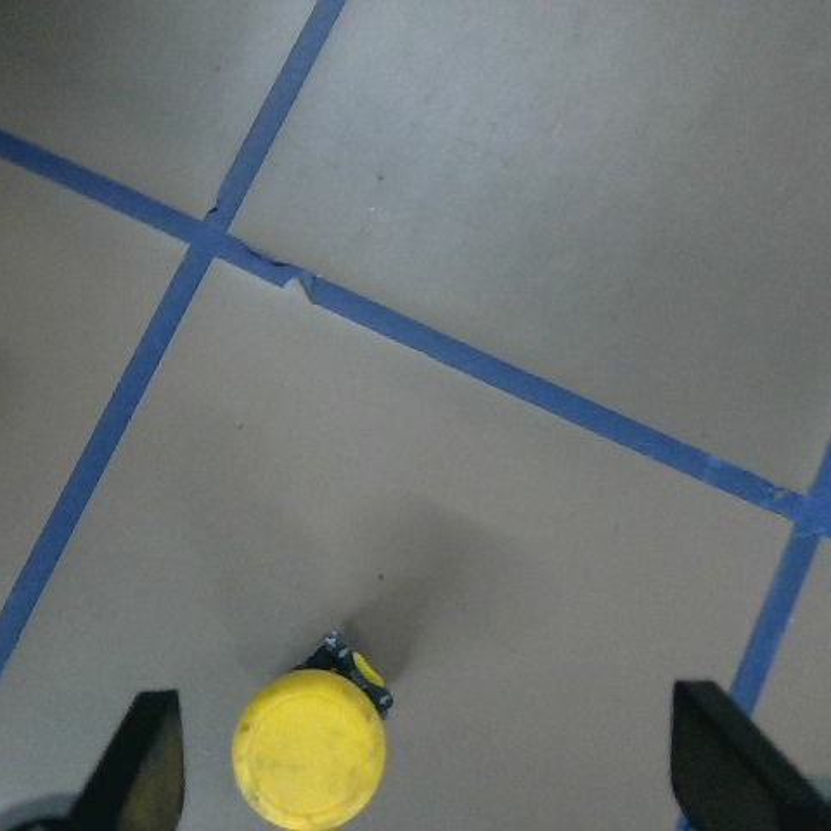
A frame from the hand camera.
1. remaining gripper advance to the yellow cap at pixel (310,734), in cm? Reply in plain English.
To be level with the yellow cap at pixel (310,734), the gripper must still advance 4.0 cm.
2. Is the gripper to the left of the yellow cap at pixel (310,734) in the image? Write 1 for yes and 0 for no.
0
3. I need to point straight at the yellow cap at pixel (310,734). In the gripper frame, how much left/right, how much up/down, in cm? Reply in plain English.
The in-plane displacement from the gripper axis to the yellow cap at pixel (310,734) amounts to 2.5 cm to the left and 2.7 cm down.
